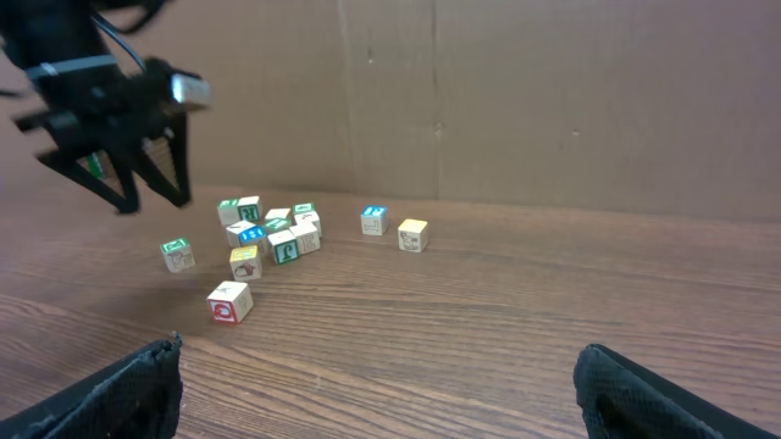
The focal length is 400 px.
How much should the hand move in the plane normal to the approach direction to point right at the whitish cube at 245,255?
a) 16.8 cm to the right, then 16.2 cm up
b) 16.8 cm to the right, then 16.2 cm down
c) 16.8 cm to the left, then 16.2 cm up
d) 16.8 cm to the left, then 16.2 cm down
d

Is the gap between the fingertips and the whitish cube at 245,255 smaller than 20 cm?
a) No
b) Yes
a

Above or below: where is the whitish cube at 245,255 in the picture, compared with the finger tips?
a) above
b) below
a

